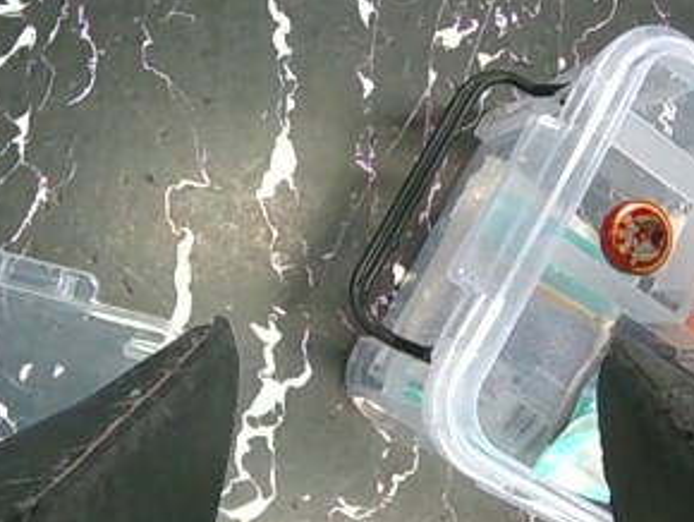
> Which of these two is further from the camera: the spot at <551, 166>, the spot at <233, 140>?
spot at <233, 140>
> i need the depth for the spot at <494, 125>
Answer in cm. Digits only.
41.9
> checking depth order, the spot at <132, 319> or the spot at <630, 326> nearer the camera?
spot at <630, 326>
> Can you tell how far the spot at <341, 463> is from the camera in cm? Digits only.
40.0
